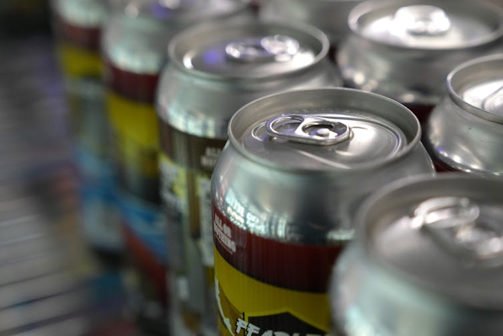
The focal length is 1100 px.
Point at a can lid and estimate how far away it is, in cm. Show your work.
Position in the image: (323, 129)
Opposite edges: (229, 131), (418, 129)
Size in the image = √((418 − 229)² + (131 − 129)²) = 189 px
Real size ≈ 5.5 cm
Distance from the camera = focal length × real size / size in the image = 1100 × 5.5 / 189 = 32.0 cm
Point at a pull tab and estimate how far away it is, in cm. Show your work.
Position in the image: (308, 129)
Opposite edges: (265, 125), (350, 133)
Size in the image = √((350 − 265)² + (133 − 125)²) = 85 px
Real size ≈ 2.4 cm
Distance from the camera = focal length × real size / size in the image = 1100 × 2.4 / 85 = 31.1 cm
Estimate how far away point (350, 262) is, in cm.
26.5
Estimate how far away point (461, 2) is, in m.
0.401
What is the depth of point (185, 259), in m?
0.400
